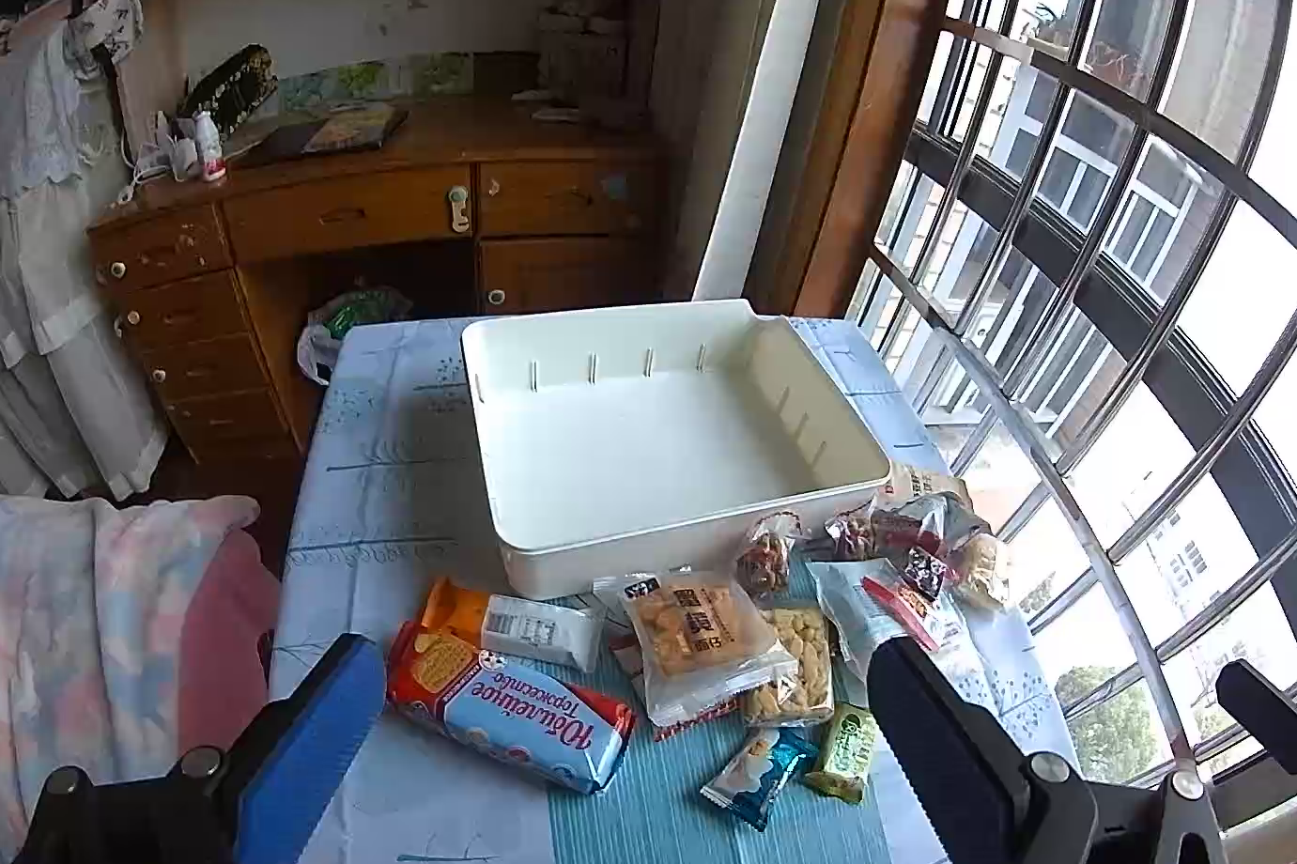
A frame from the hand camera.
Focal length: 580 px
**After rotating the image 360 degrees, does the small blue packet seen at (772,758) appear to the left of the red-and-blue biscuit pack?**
no

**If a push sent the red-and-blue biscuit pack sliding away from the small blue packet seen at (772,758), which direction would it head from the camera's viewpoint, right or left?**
left

